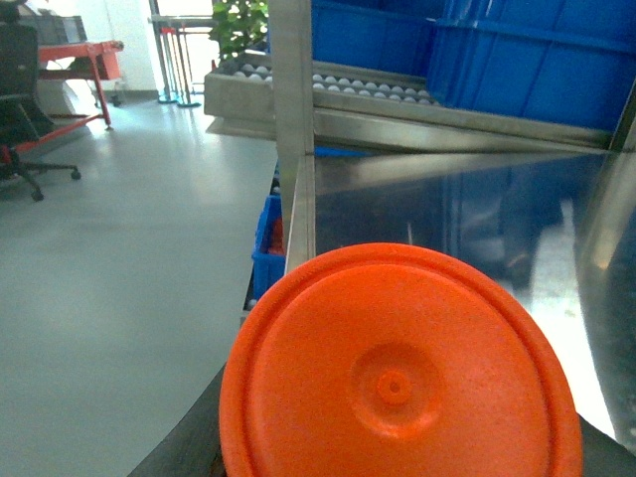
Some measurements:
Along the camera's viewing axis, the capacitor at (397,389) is 6.4 centimeters out.
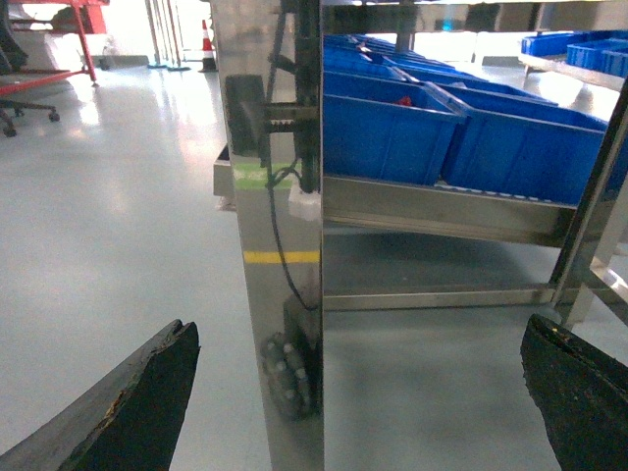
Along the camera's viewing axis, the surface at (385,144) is 82.3 centimeters out.
